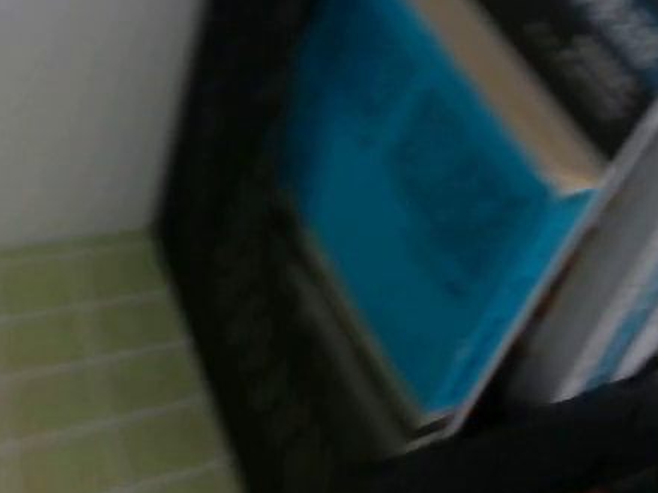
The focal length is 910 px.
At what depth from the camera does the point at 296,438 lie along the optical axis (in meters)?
0.420

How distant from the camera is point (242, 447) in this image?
1.579 ft

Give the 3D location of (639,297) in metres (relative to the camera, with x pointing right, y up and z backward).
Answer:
(0.131, -0.022, -0.379)

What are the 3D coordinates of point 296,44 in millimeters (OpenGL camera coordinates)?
(-15, 90, -403)

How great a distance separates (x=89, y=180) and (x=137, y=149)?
0.034 meters

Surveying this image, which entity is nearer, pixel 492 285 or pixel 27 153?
pixel 492 285

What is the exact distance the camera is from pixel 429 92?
0.348 metres

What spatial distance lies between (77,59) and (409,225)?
0.236 metres

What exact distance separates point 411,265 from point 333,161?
0.242 feet

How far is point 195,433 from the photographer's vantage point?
0.492 m

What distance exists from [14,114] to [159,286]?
0.131 meters

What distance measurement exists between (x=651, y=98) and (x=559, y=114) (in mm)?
39

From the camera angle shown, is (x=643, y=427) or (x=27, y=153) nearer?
(x=643, y=427)

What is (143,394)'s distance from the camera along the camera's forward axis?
19.87 inches

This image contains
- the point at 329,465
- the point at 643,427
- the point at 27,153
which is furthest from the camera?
the point at 27,153

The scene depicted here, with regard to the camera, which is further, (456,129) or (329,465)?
(329,465)

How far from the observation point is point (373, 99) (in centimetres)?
38.0

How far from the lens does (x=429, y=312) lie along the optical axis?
0.354 m

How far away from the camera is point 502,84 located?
332mm

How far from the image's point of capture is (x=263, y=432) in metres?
0.455

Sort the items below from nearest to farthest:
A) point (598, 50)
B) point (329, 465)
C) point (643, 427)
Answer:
1. point (598, 50)
2. point (329, 465)
3. point (643, 427)

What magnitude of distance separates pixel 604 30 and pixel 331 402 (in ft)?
0.618

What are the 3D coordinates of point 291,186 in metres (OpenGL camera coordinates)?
(-0.018, 0.029, -0.442)
